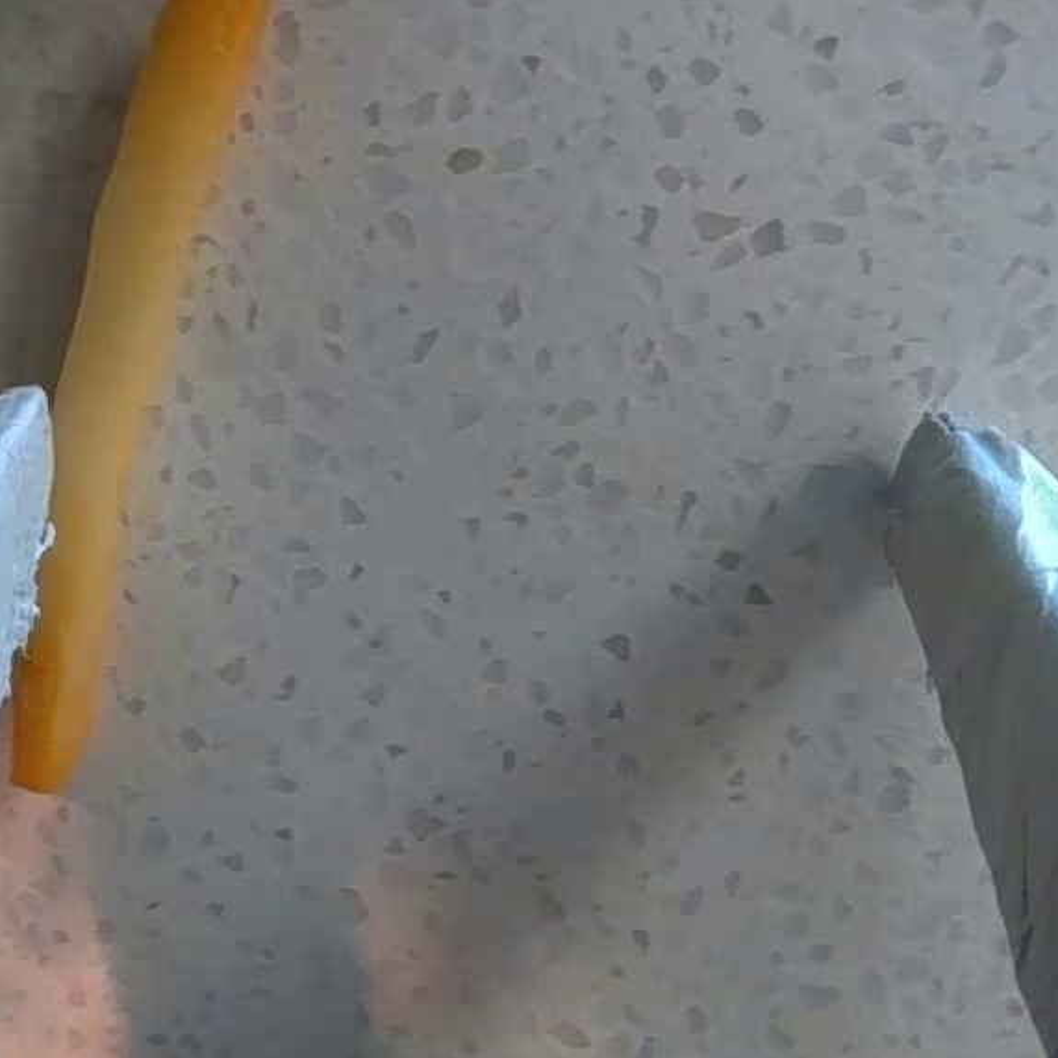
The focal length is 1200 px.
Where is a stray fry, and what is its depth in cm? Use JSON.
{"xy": [125, 349], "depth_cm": 12.9}
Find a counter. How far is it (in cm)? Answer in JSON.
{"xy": [651, 221], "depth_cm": 12.4}
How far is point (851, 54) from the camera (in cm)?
11.7
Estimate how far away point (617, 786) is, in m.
0.140
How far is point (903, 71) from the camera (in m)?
0.117
